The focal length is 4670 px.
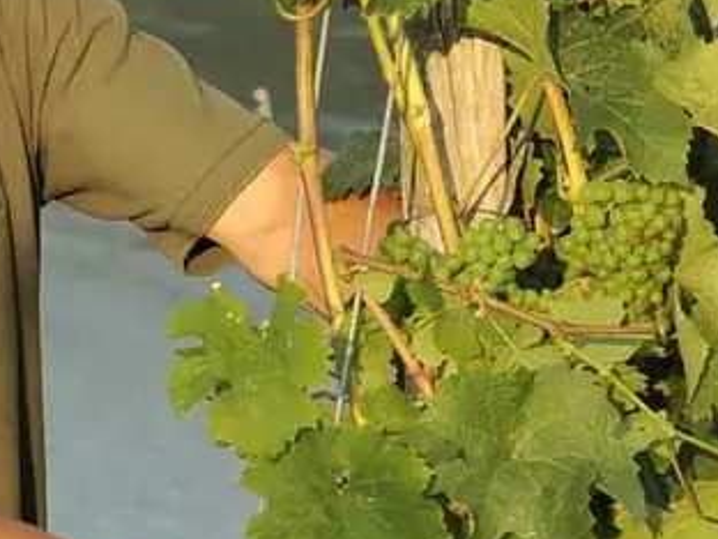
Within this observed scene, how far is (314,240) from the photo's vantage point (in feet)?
9.41

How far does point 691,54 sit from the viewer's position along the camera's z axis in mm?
2780

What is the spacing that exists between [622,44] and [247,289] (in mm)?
27769

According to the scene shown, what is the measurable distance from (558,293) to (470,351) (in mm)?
89

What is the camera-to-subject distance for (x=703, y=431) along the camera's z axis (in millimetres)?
2766

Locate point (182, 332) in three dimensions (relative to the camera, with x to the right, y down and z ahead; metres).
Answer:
(-0.10, 0.04, 2.68)

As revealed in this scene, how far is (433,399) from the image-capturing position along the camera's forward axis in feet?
8.64

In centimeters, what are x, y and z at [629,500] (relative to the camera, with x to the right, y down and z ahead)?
(15, 13, 261)

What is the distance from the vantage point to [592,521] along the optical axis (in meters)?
2.64

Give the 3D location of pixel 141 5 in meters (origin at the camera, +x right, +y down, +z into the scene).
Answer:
(-1.92, -2.34, 41.51)

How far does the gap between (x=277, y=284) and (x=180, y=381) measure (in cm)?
21

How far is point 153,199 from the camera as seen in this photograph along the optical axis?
312cm

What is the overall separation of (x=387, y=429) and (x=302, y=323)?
87mm

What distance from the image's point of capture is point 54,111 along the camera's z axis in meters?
3.15

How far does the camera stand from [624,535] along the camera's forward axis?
272 centimetres

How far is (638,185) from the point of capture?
274cm
